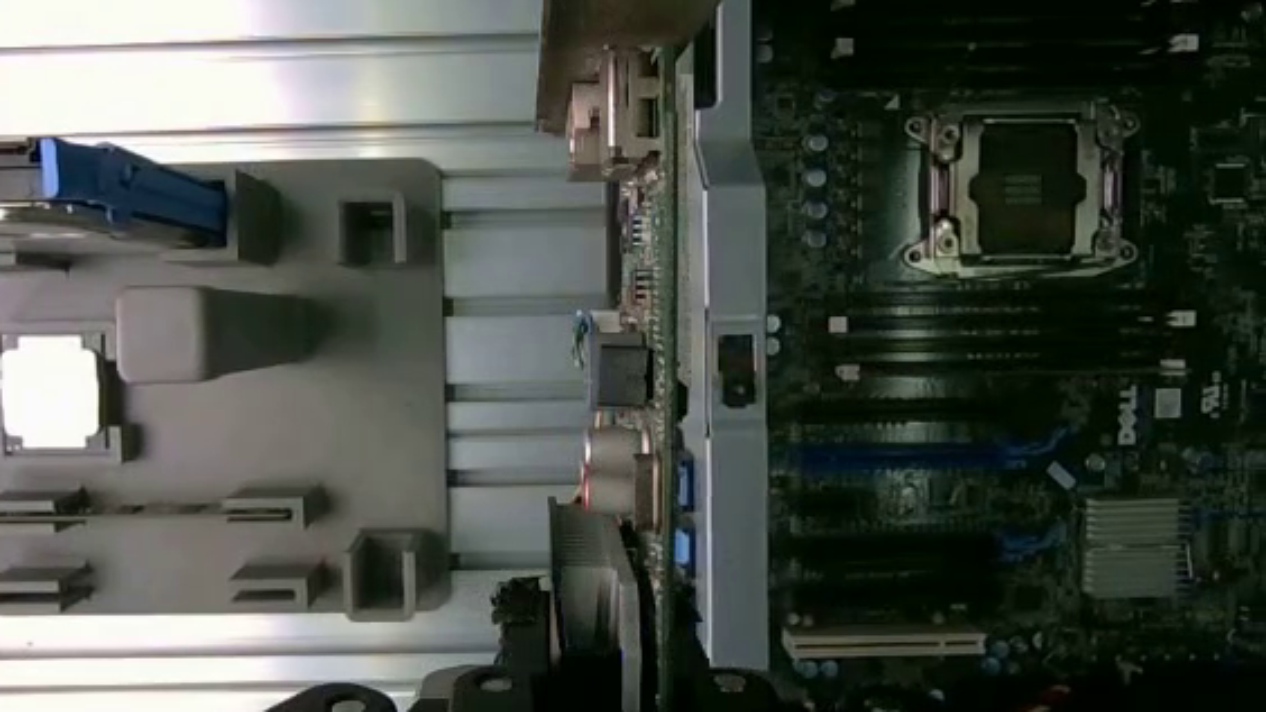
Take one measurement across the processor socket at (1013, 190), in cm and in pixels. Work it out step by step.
Real size ≈ 8.6 cm
Endpoints: (924, 193), (1122, 188)
Apparent size = √((1122 - 924)² + (193 - 188)²) = 198 px
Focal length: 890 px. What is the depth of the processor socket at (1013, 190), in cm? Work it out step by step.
Distance = focal length · real size / apparent size = 890 · 8.6 / 198 = 38.7 cm
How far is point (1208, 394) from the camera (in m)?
0.388
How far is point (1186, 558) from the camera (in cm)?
38.8
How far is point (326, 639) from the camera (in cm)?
41.8
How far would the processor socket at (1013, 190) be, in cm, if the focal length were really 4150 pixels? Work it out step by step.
Distance = focal length · real size / apparent size = 4150 · 8.6 / 198 = 180.3 cm
